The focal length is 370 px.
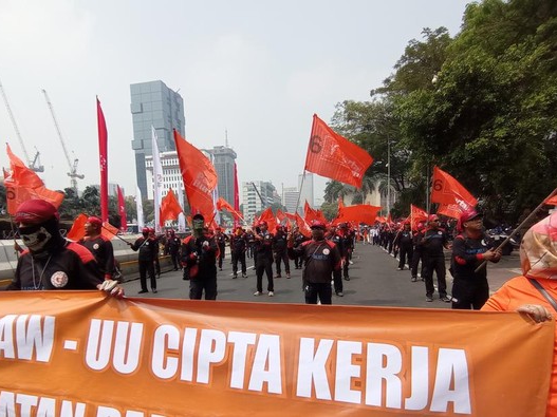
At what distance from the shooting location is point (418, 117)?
54.1 ft

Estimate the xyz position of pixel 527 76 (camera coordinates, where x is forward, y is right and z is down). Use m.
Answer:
(14.83, 9.65, -5.12)

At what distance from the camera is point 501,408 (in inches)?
65.0

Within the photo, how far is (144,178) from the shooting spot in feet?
240

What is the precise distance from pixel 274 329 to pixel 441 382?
82 cm

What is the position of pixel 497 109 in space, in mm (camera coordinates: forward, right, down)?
(15220, 8710, -3967)

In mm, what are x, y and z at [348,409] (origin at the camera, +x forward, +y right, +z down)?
(1767, 326, 947)

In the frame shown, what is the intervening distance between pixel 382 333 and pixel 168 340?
1156 mm

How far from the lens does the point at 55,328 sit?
2215 mm

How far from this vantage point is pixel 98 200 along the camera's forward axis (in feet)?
101

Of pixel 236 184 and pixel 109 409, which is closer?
pixel 109 409

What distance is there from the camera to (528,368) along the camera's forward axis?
64.0 inches

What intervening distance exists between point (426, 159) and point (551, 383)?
673 inches

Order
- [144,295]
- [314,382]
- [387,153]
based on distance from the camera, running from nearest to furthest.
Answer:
[314,382], [144,295], [387,153]

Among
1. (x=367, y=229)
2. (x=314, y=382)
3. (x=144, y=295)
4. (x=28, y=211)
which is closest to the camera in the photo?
(x=314, y=382)

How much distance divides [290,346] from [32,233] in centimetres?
198

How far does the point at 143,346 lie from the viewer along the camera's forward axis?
2090 mm

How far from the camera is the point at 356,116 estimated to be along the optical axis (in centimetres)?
3566

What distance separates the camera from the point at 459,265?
481 cm

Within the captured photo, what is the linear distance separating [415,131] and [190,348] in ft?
55.6

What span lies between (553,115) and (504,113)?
177 cm

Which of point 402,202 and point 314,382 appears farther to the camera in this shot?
point 402,202

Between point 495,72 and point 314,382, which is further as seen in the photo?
point 495,72
